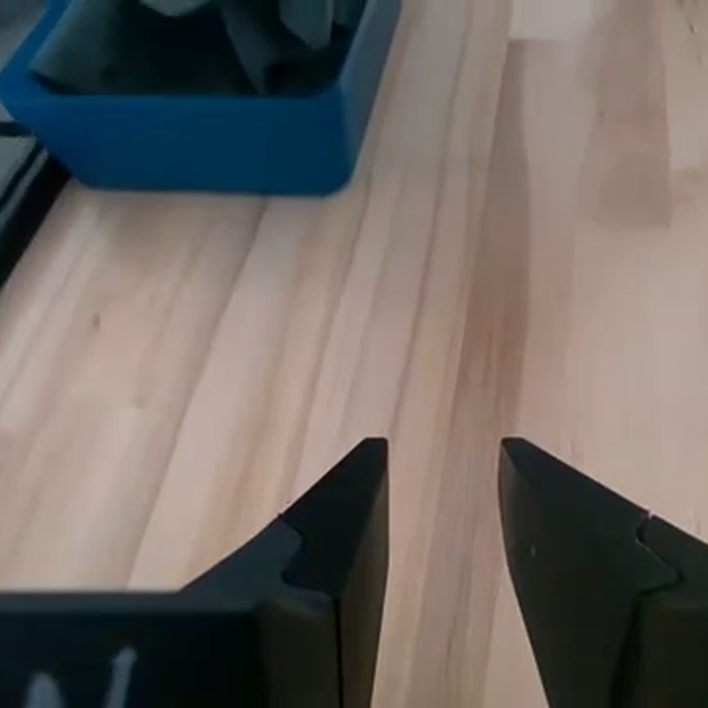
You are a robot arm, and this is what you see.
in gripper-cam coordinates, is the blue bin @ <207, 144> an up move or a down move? Up
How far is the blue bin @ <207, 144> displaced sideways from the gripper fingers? Left: 10.3 centimeters
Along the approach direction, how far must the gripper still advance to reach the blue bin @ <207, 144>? 24.4 centimeters
